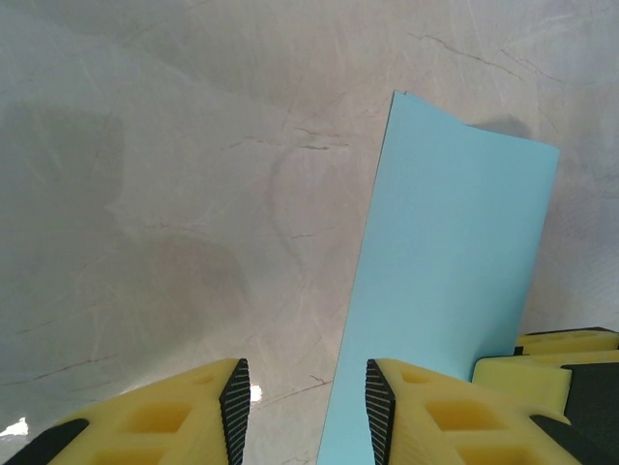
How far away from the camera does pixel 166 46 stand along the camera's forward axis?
8.9 cm

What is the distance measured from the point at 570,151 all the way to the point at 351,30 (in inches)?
6.11

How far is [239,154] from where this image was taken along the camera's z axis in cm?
10.3

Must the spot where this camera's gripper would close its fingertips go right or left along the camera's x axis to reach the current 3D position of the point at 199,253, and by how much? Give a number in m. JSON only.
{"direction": "left", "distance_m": 0.029}

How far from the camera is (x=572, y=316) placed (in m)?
0.24

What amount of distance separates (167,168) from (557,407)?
0.503 ft

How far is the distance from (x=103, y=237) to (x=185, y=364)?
41mm

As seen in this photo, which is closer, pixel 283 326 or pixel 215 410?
pixel 215 410

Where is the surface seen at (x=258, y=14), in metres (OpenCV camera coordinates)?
(-0.012, -0.058, 0.100)

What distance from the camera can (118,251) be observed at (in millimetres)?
91

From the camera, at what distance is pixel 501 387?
15.6 centimetres

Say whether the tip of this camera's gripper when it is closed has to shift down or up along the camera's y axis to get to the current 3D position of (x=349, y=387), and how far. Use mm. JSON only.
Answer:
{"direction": "down", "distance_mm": 22}

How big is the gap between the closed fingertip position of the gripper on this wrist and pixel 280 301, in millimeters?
30

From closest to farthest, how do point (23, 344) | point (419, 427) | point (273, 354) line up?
point (419, 427)
point (23, 344)
point (273, 354)

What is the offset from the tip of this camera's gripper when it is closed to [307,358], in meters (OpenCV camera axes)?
(0.000, 0.007, 0.034)

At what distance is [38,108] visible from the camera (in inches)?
3.07

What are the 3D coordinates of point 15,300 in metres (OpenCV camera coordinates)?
(-0.062, 0.014, 0.081)

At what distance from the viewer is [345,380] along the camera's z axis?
0.14m

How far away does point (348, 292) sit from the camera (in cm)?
13.2

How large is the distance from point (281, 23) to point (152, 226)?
0.213 ft

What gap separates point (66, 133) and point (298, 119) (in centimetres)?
5.9

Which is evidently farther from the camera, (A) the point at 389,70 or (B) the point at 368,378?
(A) the point at 389,70

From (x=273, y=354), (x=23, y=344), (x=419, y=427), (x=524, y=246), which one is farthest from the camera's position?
(x=524, y=246)

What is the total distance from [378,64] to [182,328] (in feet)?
0.33

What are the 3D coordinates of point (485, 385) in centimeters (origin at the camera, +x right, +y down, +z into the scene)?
(7.9, 6.6, 16.4)

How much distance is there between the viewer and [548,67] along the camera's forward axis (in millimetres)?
178

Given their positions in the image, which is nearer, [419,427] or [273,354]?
[419,427]
